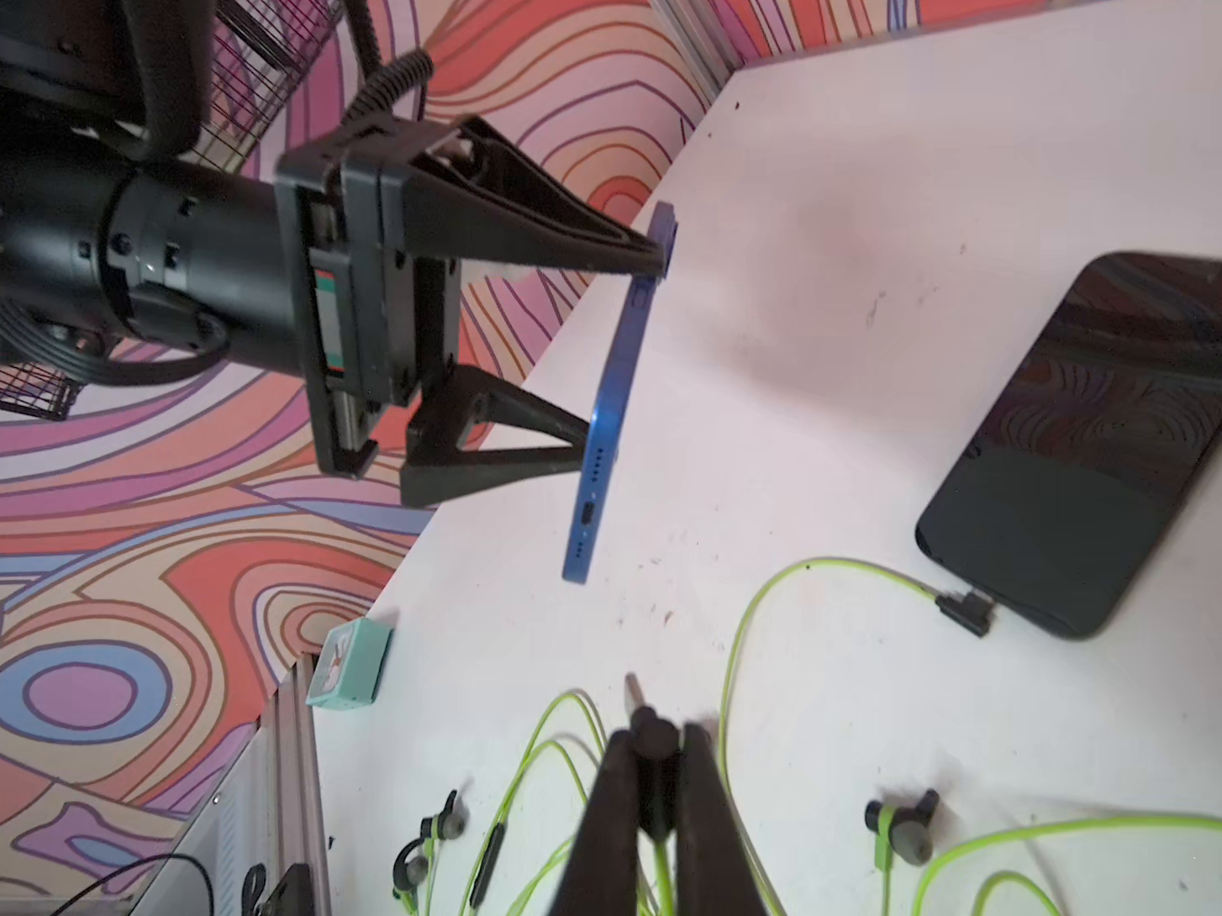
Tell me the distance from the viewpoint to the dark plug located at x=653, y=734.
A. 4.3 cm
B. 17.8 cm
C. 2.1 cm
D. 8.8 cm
D
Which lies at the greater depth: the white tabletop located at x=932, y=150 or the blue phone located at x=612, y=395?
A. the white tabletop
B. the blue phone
A
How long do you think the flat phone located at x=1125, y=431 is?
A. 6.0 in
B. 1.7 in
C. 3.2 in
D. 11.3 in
A
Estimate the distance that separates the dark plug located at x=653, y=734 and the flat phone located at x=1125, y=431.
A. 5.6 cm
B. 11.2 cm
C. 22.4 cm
C
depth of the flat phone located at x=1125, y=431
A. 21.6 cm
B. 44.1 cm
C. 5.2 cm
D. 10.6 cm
A
